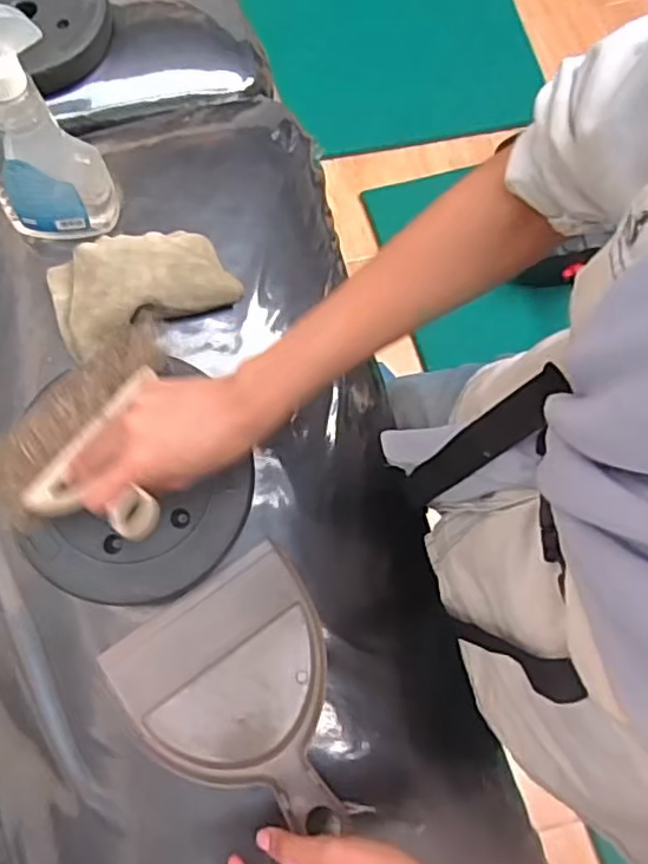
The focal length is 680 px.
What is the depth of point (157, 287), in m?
0.548
